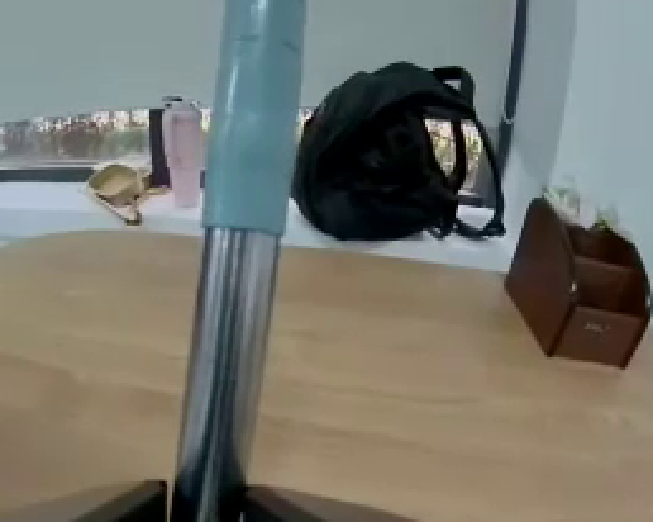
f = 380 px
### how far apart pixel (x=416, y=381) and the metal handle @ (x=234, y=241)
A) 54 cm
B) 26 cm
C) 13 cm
B

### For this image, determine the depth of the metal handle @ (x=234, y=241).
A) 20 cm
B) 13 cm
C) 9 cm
C

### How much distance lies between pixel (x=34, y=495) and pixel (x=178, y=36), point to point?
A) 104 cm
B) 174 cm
A

